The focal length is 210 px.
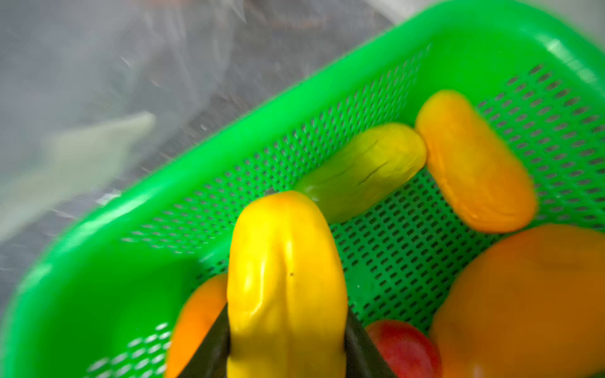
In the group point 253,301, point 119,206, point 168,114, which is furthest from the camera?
point 168,114

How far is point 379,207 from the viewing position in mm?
198

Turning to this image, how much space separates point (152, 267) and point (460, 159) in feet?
0.806

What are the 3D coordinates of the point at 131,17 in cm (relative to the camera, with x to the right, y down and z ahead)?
(-20.4, -20.4, 26.9)

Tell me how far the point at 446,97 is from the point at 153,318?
276 millimetres

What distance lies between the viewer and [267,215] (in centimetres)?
8.4

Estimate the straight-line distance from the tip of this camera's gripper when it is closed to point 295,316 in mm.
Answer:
19

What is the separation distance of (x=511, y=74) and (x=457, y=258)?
0.137 meters

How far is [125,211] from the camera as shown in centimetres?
11.7

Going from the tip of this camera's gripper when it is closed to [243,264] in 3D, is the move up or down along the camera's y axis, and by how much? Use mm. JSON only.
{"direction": "up", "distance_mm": 24}

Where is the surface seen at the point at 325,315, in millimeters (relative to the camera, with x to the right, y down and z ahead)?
(12, 44, 78)

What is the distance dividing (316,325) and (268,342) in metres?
0.018

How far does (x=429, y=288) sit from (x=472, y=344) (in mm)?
48

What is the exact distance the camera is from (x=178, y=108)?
238mm

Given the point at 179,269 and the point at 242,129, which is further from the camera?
the point at 179,269

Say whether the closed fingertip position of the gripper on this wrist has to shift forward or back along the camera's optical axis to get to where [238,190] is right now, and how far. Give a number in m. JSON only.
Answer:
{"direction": "forward", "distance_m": 0.056}

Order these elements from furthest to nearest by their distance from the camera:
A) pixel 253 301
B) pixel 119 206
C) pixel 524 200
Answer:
pixel 524 200, pixel 119 206, pixel 253 301

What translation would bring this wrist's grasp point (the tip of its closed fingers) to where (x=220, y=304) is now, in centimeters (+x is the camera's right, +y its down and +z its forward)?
(-5.0, 2.3, 4.9)

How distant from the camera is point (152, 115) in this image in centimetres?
23.6

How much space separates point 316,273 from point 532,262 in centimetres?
15.9

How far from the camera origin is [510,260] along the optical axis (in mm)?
146

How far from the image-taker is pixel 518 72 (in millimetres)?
141

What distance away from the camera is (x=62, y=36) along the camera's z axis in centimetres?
26.5

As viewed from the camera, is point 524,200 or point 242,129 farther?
point 524,200

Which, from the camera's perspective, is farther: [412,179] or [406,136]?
[412,179]

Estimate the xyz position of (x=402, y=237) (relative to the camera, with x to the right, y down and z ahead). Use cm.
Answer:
(9.9, 4.0, 19.1)

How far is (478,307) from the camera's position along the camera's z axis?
142mm
